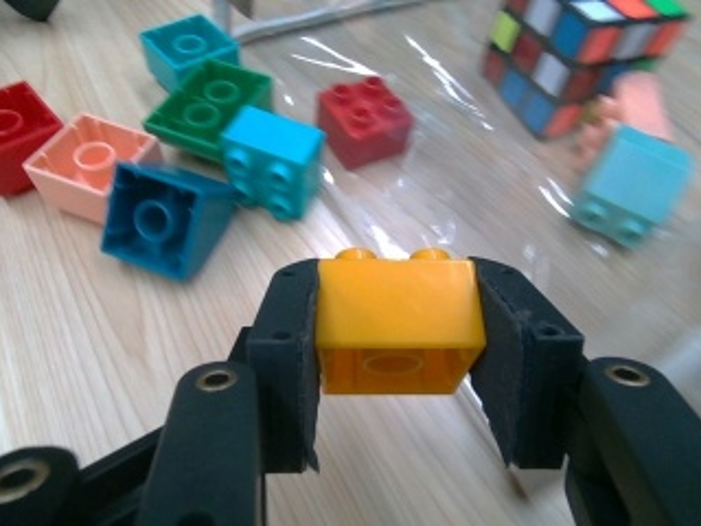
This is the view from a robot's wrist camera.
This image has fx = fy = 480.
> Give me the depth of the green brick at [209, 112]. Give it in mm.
about 188mm
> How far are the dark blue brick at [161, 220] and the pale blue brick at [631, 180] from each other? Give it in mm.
about 177mm
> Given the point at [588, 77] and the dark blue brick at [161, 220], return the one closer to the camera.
the dark blue brick at [161, 220]
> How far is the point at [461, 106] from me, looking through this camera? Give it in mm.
about 240mm
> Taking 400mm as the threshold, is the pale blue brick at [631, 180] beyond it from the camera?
no
